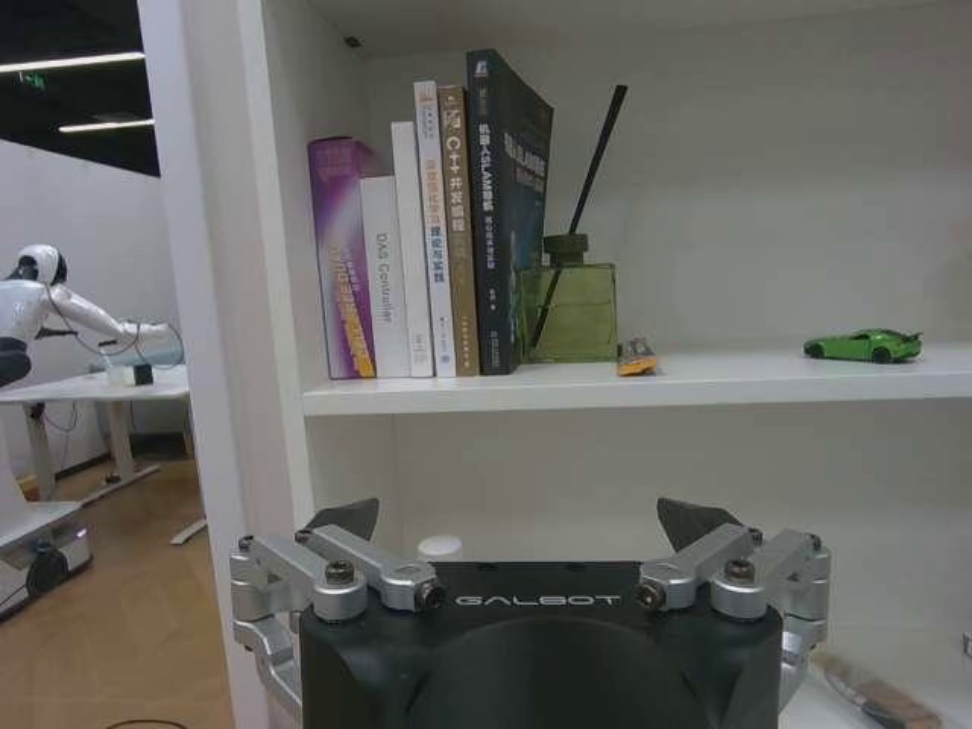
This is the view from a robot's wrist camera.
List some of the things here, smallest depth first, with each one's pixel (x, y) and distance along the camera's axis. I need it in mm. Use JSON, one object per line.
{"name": "green toy car", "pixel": [880, 345], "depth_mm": 453}
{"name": "brown book", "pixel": [451, 99], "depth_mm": 470}
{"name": "white book", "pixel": [427, 132], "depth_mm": 477}
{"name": "white book", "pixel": [412, 240], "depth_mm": 494}
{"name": "white book", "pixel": [378, 198], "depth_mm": 495}
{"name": "purple box", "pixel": [337, 166], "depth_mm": 496}
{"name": "black book", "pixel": [509, 122], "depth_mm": 506}
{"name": "green glass diffuser bottle", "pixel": [567, 307], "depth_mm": 545}
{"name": "white desk", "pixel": [169, 383], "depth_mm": 2984}

